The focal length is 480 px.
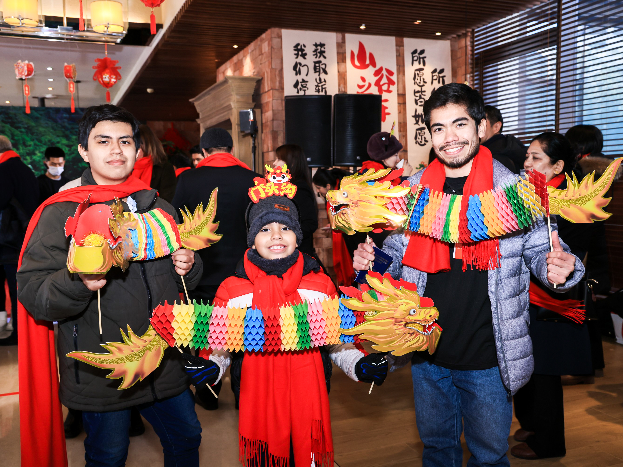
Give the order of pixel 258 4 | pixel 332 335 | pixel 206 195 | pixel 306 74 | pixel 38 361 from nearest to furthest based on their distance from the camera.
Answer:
pixel 332 335 < pixel 38 361 < pixel 206 195 < pixel 258 4 < pixel 306 74

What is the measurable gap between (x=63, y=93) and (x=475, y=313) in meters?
11.7

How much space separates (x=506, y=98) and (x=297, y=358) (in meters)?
5.06

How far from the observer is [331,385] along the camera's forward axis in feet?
11.0

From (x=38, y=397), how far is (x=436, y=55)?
19.8ft

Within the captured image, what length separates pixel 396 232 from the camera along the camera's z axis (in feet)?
5.47

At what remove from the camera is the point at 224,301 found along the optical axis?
1498 millimetres

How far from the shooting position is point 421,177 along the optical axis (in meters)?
1.63

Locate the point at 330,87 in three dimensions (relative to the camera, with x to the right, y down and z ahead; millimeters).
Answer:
(224, -1746, 5790)

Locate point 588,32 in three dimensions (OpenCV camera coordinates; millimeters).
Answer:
(2568, -1872, 4574)

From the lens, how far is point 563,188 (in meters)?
2.13

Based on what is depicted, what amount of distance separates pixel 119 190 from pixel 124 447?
822 millimetres

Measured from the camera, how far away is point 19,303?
1.56 meters

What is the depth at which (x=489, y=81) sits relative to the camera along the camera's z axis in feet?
19.2

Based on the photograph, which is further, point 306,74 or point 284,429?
point 306,74

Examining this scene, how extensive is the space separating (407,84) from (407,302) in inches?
213

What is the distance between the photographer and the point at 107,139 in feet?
4.94

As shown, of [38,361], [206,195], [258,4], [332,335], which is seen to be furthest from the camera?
[258,4]

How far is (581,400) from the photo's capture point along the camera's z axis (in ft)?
9.90

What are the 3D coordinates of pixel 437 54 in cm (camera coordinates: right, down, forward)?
(162, -231, 630)

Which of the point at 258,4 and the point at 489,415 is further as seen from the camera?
the point at 258,4

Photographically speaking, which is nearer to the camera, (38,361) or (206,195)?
(38,361)

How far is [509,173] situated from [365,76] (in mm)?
4774
